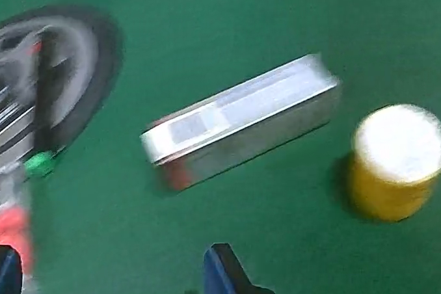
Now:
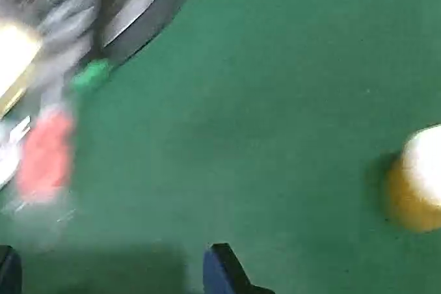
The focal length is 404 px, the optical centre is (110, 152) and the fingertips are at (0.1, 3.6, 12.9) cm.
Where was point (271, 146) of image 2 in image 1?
[226, 180]
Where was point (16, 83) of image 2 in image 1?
out of view
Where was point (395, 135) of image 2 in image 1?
[347, 134]
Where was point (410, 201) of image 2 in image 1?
[372, 188]
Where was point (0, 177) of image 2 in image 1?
out of view
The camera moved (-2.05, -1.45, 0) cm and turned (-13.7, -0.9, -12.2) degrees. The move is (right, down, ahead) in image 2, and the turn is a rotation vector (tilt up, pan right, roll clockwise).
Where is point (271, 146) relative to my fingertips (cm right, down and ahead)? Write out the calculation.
Match in image 1: (226, 180)
Lens distortion: too large to triangulate
Estimated depth ≈ 19.3 cm
Right of the camera ≈ 8.2 cm
Down from the camera ≈ -0.3 cm
Offset = (right, down, depth) − fingertips = (8.2, -0.3, 19.3) − (0.1, 3.6, 12.9) = (8.1, -3.9, 6.4) cm
Is that point where the fingertips would close? no
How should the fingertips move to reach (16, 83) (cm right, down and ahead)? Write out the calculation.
Match in image 1: out of view, so can't triangulate
Estimated depth ≈ 25.0 cm
Right of the camera ≈ -6.0 cm
Down from the camera ≈ -4.4 cm
Offset = (right, down, depth) − fingertips = (-6.0, -4.4, 25.0) − (0.1, 3.6, 12.9) = (-6.1, -8.0, 12.1) cm
Is that point where the fingertips would close? no
